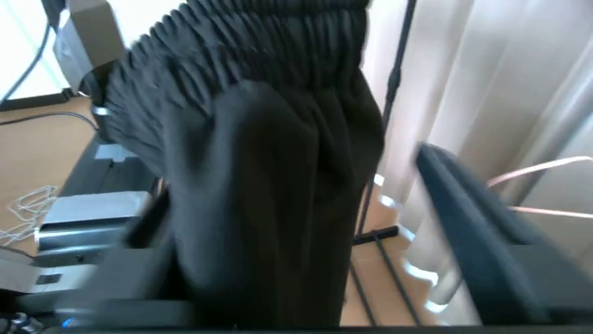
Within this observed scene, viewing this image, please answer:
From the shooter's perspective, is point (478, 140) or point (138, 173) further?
point (478, 140)

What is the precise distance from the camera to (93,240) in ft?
1.427

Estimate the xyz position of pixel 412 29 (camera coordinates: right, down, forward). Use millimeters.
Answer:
(411, -482, 1001)

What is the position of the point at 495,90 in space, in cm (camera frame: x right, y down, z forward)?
(50.4, -19.9, 72.6)

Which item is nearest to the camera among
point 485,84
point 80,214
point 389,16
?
point 80,214

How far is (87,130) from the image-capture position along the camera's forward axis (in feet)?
6.744

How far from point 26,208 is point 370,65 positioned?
1925 millimetres

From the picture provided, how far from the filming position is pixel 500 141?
2.498 ft

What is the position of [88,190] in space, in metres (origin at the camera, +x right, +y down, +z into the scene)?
(-0.333, 0.033, 0.479)

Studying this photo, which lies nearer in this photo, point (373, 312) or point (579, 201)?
point (579, 201)

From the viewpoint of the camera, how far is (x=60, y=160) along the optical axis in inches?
72.37

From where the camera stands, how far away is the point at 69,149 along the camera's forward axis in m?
1.920

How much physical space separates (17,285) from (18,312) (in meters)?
0.032

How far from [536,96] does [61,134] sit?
2562 mm

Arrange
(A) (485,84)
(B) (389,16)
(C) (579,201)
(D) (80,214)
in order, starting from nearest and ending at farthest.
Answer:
(D) (80,214), (C) (579,201), (A) (485,84), (B) (389,16)

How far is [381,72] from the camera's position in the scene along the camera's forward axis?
132.4 cm

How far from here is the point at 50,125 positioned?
212.1 cm

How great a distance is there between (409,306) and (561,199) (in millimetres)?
773

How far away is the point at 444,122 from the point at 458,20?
0.298 metres

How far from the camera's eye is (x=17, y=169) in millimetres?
1793

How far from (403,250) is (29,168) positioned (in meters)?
2.204

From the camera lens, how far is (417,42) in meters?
0.999
